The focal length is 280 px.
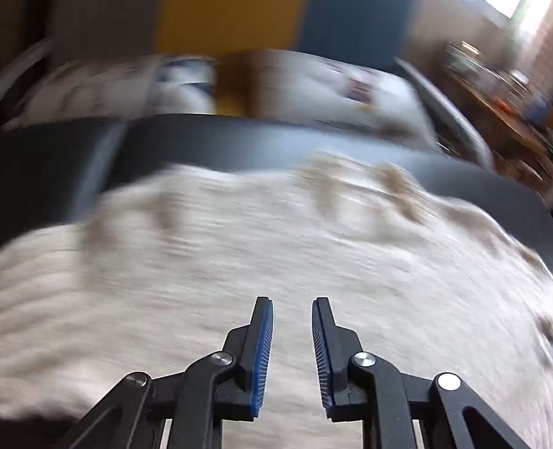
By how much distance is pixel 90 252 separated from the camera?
16.6 cm

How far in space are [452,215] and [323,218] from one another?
0.587ft

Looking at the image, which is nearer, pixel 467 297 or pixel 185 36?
pixel 467 297

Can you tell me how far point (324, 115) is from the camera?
0.607 metres

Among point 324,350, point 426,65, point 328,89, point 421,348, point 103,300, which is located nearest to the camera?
point 324,350

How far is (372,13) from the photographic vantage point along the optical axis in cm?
65.0

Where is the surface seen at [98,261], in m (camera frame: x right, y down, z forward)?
(-0.120, 0.024, 0.161)

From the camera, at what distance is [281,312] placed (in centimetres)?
17.4

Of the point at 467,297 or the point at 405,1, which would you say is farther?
the point at 405,1

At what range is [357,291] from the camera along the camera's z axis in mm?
198

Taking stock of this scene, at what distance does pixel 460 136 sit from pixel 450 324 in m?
0.616

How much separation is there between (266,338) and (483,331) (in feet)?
0.777

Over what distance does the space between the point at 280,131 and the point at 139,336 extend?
0.265 meters

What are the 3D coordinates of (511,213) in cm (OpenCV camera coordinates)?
(42.0, -2.2, 37.5)

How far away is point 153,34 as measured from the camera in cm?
59.2

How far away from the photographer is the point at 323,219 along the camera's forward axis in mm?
232

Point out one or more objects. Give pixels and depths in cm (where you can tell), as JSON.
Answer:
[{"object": "black table", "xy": [24, 172]}, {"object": "cluttered wooden desk", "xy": [526, 113]}, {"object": "cream knitted garment", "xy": [252, 254], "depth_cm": 19.4}]

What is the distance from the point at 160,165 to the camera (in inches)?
9.78
